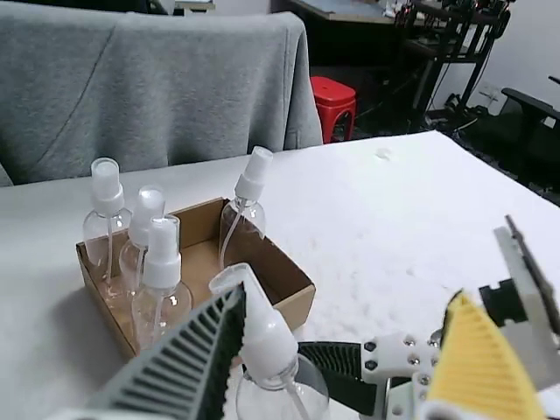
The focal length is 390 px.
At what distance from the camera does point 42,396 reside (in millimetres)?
297

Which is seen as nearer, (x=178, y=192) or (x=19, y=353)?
(x=19, y=353)

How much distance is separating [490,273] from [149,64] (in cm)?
46.2

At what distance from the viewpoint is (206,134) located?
0.566 metres

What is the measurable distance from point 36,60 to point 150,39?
122 millimetres

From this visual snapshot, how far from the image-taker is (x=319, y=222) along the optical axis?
0.473 metres

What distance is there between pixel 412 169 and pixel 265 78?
10.05 inches

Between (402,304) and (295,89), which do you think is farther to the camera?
(295,89)

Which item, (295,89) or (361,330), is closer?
(361,330)

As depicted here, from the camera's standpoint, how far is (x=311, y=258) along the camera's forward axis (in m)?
0.424

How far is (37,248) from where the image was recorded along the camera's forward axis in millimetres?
407

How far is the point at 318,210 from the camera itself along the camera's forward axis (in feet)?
1.613

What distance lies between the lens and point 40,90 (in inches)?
17.41

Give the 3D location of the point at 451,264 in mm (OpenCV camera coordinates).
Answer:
(192, 59, 444)

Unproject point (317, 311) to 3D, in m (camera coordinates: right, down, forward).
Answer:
(0.034, 0.095, 0.373)

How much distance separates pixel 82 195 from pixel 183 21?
9.40 inches

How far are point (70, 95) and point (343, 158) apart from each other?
0.369 metres

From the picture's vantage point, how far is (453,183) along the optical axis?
578mm

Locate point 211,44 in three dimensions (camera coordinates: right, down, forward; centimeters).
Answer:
(-8.7, -20.9, 49.4)

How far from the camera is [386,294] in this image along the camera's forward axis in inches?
15.71

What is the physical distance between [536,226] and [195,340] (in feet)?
1.836
